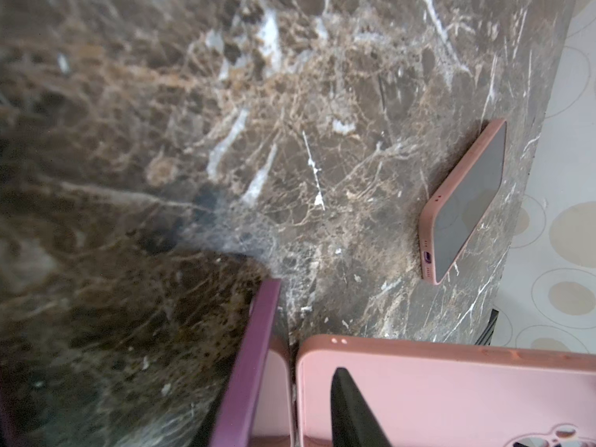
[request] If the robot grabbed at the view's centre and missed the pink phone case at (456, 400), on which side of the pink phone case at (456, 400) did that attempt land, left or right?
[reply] Left
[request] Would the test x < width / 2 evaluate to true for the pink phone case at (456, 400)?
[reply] No
